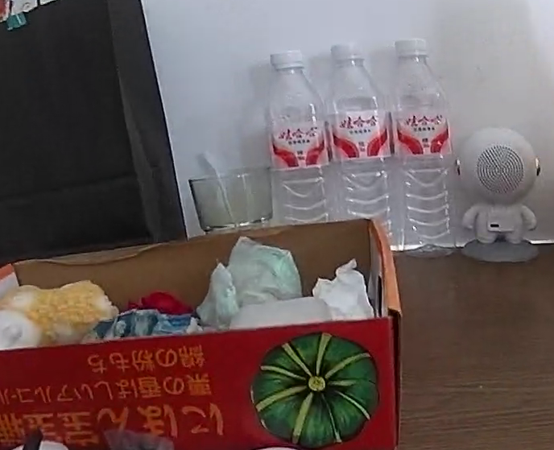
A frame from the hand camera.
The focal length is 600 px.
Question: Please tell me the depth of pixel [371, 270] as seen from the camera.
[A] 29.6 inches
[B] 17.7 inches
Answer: B

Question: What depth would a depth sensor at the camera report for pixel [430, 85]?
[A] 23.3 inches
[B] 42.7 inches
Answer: A

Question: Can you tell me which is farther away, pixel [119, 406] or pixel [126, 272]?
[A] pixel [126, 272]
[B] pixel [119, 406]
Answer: A

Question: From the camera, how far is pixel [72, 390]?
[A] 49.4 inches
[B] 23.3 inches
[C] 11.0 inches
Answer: C

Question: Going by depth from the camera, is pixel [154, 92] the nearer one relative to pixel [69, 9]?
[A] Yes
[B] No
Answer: B

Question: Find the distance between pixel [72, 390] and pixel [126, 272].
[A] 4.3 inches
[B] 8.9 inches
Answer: B

